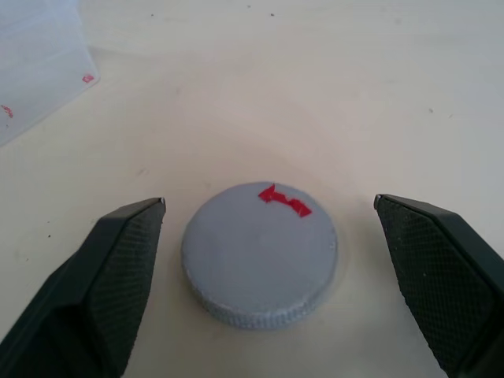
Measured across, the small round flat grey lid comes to two inches.
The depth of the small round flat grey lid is three inches.
